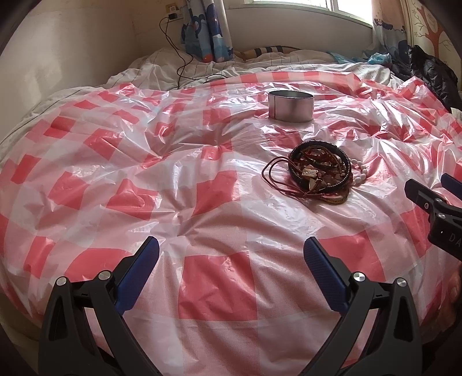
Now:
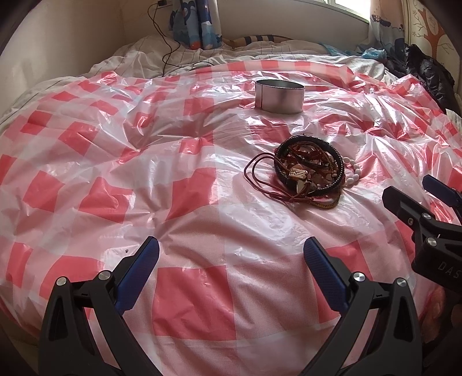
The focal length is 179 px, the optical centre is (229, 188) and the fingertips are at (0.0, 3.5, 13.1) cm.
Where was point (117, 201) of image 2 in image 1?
[144, 200]
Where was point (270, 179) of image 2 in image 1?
[285, 180]
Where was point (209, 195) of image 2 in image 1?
[231, 194]
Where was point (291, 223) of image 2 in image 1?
[305, 215]
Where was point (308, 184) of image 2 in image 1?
[319, 182]
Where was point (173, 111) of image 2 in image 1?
[193, 121]
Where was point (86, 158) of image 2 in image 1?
[111, 162]
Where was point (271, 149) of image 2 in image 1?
[285, 154]
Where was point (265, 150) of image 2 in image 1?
[280, 155]
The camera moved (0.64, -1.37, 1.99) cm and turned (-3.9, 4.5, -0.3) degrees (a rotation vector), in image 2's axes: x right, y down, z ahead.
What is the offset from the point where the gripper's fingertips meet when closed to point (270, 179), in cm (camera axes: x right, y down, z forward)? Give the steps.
In image 1: (285, 180)
Lens distortion: too large to triangulate
Depth: about 18.5 cm
Right of the camera = (x - centre x) * depth / focal length = (270 - 229) * 18.5 / 179 = 4.2 cm
Down from the camera = (y - centre y) * depth / focal length = (179 - 188) * 18.5 / 179 = -0.9 cm
From the fingertips = (right, down, depth) - fingertips = (4.2, -0.9, 18.5) - (0.0, 3.5, 13.1) = (4.2, -4.4, 5.4) cm
Between the fingers? no
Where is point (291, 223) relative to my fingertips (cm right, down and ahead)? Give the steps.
In image 1: (305, 215)
Lens distortion: small
With the camera's turn undone = (305, 215) rotated by (3.9, -4.5, 0.3) degrees = (288, 202)
Parallax in y = 202 - 223 = -21 px
Pixels from centre = 202 - 188 = 14 px
Depth = (focal length * move down - pixels from centre * move ahead) / parallax = (179 * (-1.37) - 14 * 1.99) / (-21) = (-245.23 - 27.86) / (-21) = -273.09 / (-21) = 13.0 cm
Right of the camera: about 4.7 cm
Down from the camera: about 2.6 cm
From the fingertips = (right, down, depth) - fingertips = (4.7, 2.6, 13.0) - (0.0, 3.5, 13.1) = (4.7, -0.9, -0.1) cm
Between the fingers? maybe
